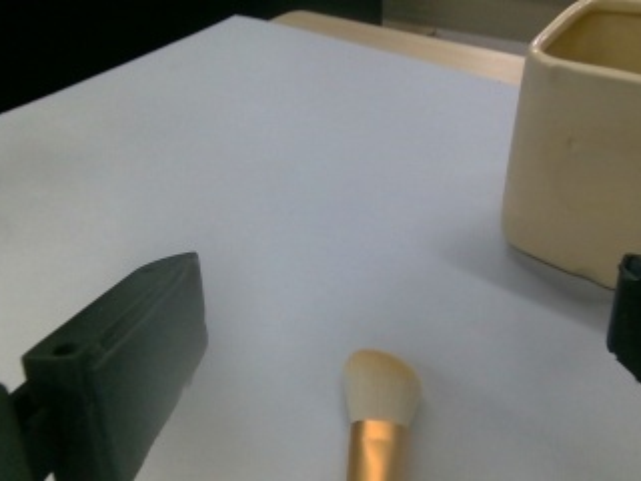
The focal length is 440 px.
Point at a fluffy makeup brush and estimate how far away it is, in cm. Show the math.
Pixel: (379, 379)
Opposite edges: (349, 415), (413, 415)
Span in the image = 413 − 349 = 64 px
True span ≈ 2.5 cm
Depth = focal length × true span ÷ span in the image = 440 × 2.5 ÷ 64 = 17.2 cm
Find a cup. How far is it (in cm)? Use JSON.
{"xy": [629, 139], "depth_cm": 16.0}
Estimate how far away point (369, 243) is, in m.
0.258
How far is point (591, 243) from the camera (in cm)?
19.8
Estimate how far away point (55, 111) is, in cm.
43.5
